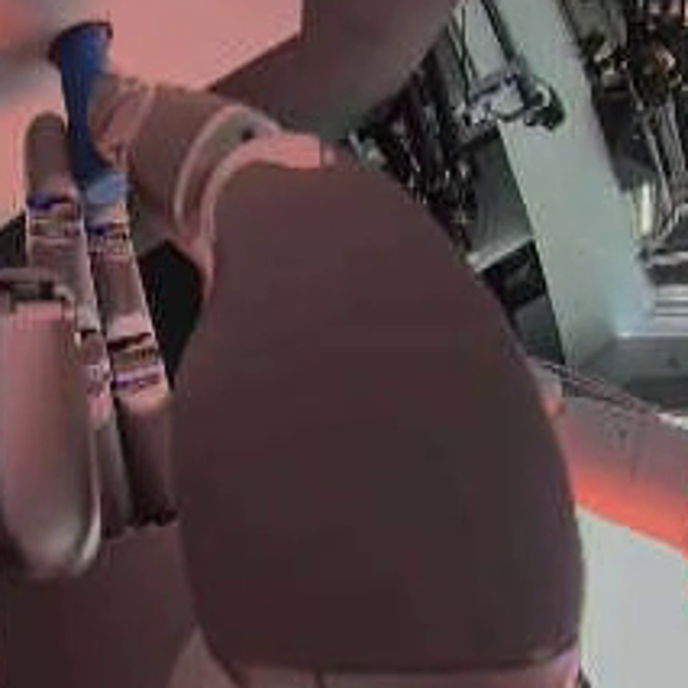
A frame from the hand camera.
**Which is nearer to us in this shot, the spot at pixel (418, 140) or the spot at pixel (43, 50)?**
Comparing the spot at pixel (418, 140) and the spot at pixel (43, 50), the smaller distance from the camera belongs to the spot at pixel (43, 50).

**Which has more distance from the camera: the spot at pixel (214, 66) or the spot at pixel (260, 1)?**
Between the spot at pixel (260, 1) and the spot at pixel (214, 66), the one lying at greater depth is the spot at pixel (214, 66).

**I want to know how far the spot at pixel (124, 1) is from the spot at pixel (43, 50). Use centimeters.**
Measured in 3D, the distance from the spot at pixel (124, 1) to the spot at pixel (43, 50) is 2.9 cm.

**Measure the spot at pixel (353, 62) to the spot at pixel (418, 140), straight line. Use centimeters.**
The spot at pixel (353, 62) and the spot at pixel (418, 140) sit about 25.6 cm from each other.

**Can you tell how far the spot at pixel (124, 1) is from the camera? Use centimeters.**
The spot at pixel (124, 1) lies at roughly 10.3 cm from the camera.

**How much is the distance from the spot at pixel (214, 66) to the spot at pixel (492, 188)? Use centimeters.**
The 3D distance between the spot at pixel (214, 66) and the spot at pixel (492, 188) comes to 146.3 cm.

